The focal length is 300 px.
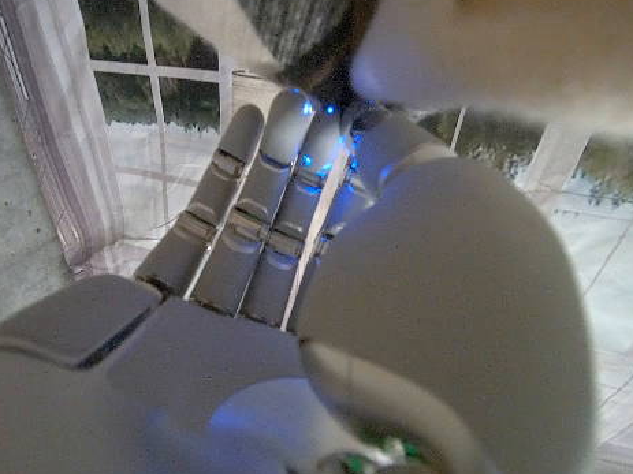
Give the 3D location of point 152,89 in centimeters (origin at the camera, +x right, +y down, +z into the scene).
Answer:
(-20.5, -16.9, 36.2)

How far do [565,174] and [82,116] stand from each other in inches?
22.73

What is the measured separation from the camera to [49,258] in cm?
51.2

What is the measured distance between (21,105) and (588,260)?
28.84 inches

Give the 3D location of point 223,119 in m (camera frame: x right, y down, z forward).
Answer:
(-0.115, -0.132, 0.364)

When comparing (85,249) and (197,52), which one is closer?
(197,52)

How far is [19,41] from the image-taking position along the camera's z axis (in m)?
0.339

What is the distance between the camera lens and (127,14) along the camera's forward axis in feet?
1.074

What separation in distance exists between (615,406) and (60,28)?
85.1 cm

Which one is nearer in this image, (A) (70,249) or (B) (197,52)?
(B) (197,52)

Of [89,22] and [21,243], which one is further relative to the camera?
[21,243]

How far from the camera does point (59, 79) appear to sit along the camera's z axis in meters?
0.358

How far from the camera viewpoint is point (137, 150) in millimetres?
400

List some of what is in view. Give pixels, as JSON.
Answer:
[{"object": "scarf", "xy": [496, 45]}]

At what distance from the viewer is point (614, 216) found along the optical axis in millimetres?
361

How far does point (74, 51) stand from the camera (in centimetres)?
34.5

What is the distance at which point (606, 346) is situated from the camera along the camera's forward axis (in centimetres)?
42.6

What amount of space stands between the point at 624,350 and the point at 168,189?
624 mm
